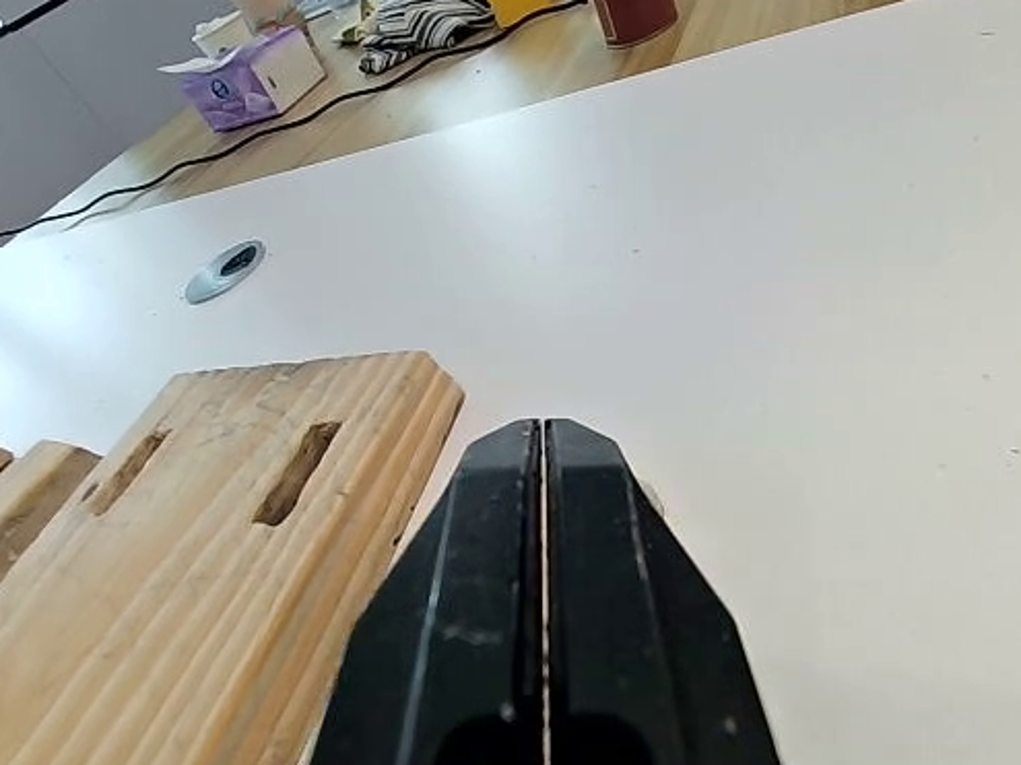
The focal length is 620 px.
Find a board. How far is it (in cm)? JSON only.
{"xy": [104, 733], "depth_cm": 15.5}
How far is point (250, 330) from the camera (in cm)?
34.2
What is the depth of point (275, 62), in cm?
69.2
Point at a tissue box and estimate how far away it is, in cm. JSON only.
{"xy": [246, 87], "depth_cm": 68.8}
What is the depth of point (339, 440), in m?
0.201
